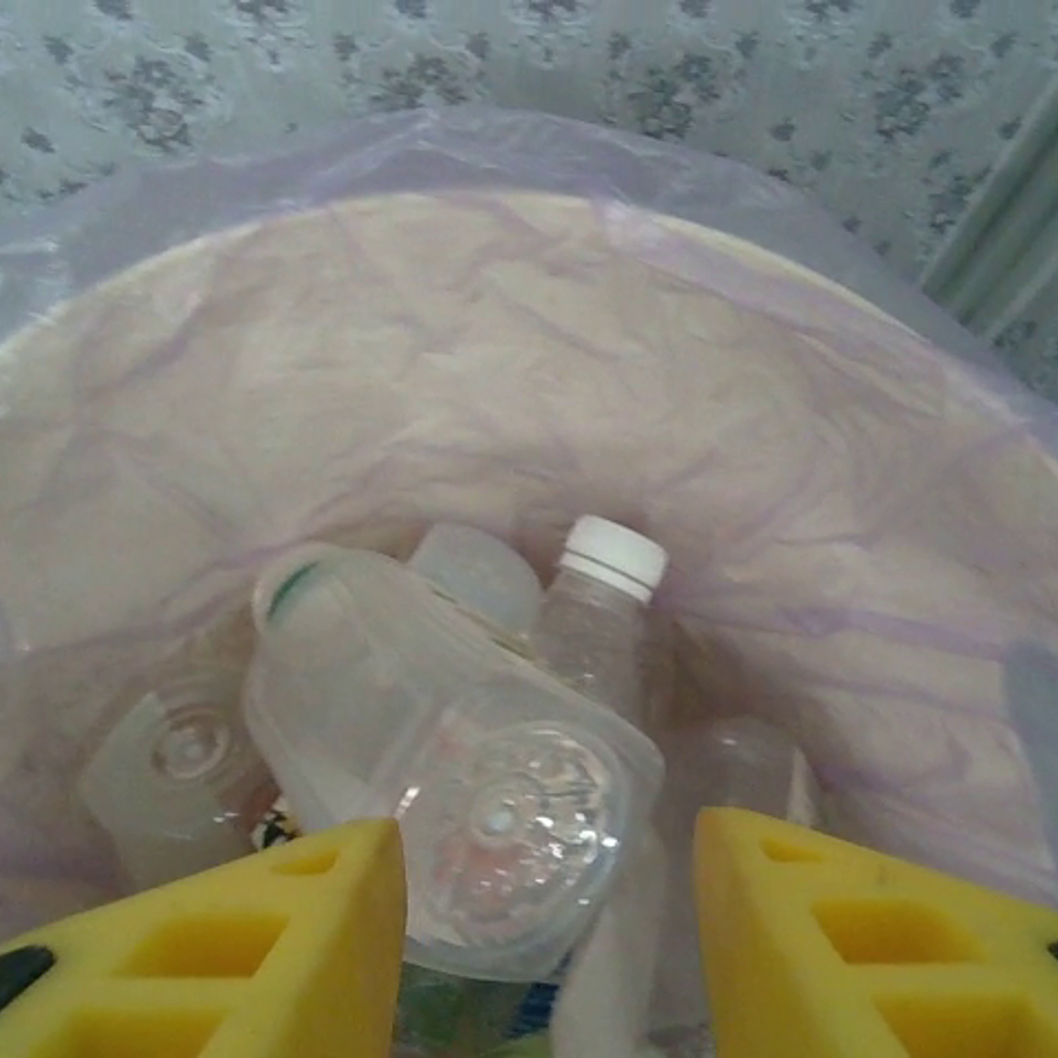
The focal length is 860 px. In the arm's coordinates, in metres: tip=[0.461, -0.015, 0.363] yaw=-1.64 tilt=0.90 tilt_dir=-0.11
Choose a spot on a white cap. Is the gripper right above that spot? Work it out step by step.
White cap: at (607, 552)
Going straight down, the gripper lands at: (528, 904)
Gap right in the image ≈ 0.024 m
Gap up in the image ≈ 0.098 m
Image right, in the arm's axes = (cos(yaw), sin(yaw)) = (cos(-1.64), sin(-1.64)) = (-0.069, -0.998)
Image up, in the arm's axes = (-sin(yaw), cos(yaw)) = (0.998, -0.069)
Move = gap right * image right + gap up * image up = 0.024 * (-0.069, -0.998) + 0.098 * (0.998, -0.069) = (0.096, -0.031) m
Goal = tip + move = (0.461, -0.015) + (0.096, -0.031) = (0.557, -0.046) m
Distance to move = sqrt(0.096^2 + (-0.031)^2) = 0.101 m
Lined up (within 0.02 m)? 0.101 >= 0.02, so no
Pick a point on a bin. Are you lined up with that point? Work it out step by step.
Bin: at (512, 325)
Going straight down, the gripper lands at: (528, 904)
Gap right in the image ≈ -0.004 m
Gap up in the image ≈ 0.135 m
Image right, in the arm's axes = (cos(yaw), sin(yaw)) = (cos(-1.64), sin(-1.64)) = (-0.069, -0.998)
Image up, in the arm's axes = (-sin(yaw), cos(yaw)) = (0.998, -0.069)
Move = gap right * image right + gap up * image up = -0.004 * (-0.069, -0.998) + 0.135 * (0.998, -0.069) = (0.135, -0.005) m
Goal = tip + move = (0.461, -0.015) + (0.135, -0.005) = (0.596, -0.020) m
Distance to move = sqrt(0.135^2 + (-0.005)^2) = 0.135 m
Lined up (within 0.02 m)? 0.135 >= 0.02, so no
